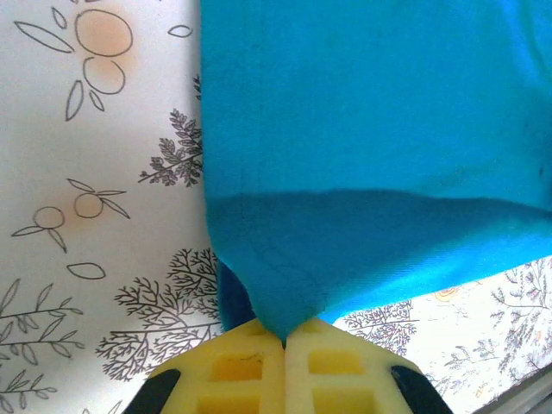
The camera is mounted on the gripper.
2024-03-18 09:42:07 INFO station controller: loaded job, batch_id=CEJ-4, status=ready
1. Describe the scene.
A yellow gripper with dark parts is holding the corner of a bright blue cloth. The cloth lies on a white surface printed with dark leafy sprigs and outlined round fruits with soft orange patches.
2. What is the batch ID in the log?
CEJ-4
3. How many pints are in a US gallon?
Eight pints
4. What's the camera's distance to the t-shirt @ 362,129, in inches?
5.2 in.
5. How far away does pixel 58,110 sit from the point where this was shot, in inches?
3.2 in.
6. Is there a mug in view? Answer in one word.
No
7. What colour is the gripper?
The gripper is mostly yellow.
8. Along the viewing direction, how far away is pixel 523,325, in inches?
10.5 in.
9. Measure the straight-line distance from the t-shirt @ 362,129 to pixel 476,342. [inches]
7.2 in.
